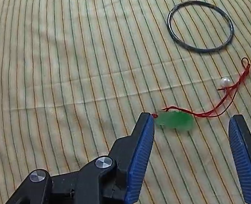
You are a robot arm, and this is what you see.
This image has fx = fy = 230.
The green pendant near (175, 120) sits eighteen centimetres from the camera.
From the viewpoint of this photo, the surface at (200, 138) is seventeen centimetres away.
The z-distance from the camera to the surface at (135, 194) is eight centimetres.
As the crow flies, the surface at (79, 75) to the green pendant near (175, 120) is nine centimetres.
